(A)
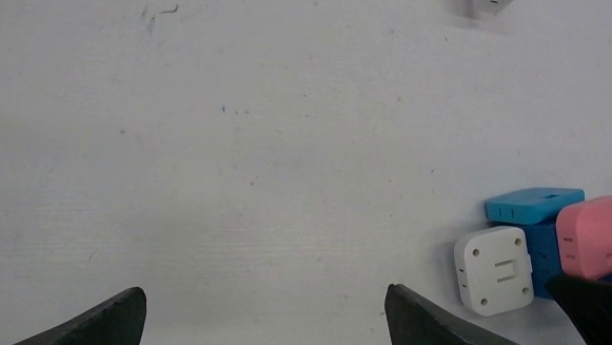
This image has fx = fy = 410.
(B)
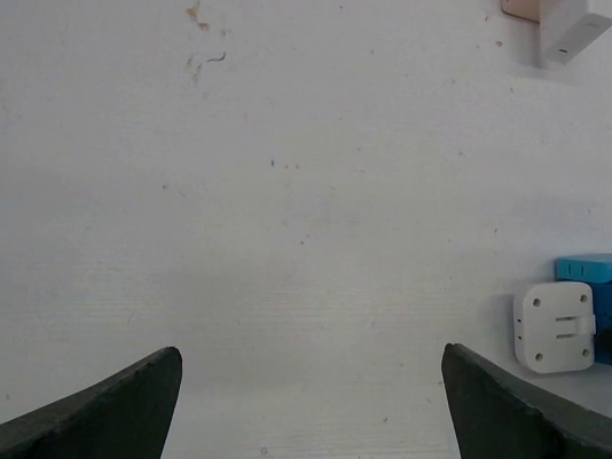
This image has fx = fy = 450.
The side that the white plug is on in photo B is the right.
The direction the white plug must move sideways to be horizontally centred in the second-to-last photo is left.
